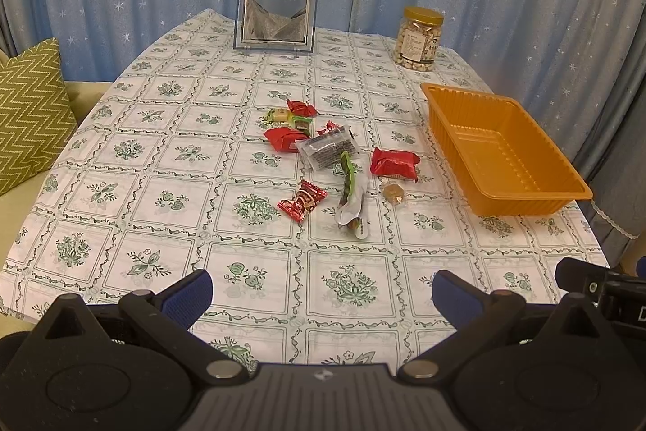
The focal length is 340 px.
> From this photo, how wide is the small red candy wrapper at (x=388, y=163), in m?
approximately 0.035 m
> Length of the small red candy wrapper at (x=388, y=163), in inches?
approximately 2.2 in
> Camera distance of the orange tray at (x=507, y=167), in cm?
approximately 50.1 cm
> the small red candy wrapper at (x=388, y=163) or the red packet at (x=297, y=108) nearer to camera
the small red candy wrapper
